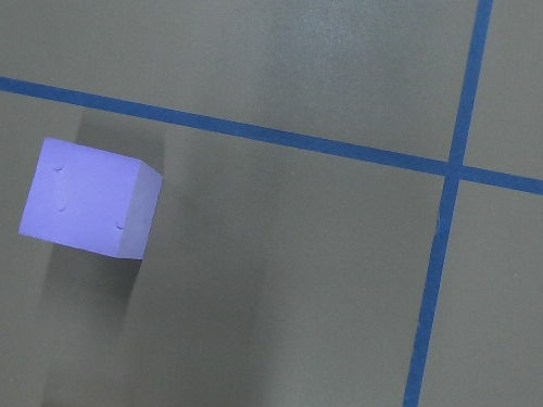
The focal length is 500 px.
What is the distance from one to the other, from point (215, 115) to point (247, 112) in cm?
2.3

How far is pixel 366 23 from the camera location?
1.219 ft

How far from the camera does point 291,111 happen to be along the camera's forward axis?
1.192 ft

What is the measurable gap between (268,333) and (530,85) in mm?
254

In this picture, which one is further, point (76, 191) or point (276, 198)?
point (276, 198)

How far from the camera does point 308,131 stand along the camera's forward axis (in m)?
0.36

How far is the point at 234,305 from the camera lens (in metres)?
0.35

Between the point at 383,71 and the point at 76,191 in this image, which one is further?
the point at 383,71

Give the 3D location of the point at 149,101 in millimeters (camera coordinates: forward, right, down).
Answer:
(364, -88, -74)

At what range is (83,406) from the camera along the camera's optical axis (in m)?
0.34

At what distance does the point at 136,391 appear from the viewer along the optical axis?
0.34m

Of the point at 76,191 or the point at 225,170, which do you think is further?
the point at 225,170

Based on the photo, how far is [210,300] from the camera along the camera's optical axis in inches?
13.63

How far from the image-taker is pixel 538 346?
0.34 meters

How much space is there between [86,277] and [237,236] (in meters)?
0.11

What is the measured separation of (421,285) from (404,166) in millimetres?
84

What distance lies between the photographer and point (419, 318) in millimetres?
345

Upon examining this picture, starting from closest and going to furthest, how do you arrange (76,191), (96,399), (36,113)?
1. (76,191)
2. (96,399)
3. (36,113)

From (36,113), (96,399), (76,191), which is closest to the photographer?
(76,191)

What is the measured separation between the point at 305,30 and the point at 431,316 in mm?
220

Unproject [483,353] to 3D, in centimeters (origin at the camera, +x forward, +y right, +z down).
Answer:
(34.3, 14.4, 10.2)

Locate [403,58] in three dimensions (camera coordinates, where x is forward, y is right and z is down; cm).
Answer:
(36.8, 9.4, -10.4)

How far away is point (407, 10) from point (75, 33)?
0.796 feet
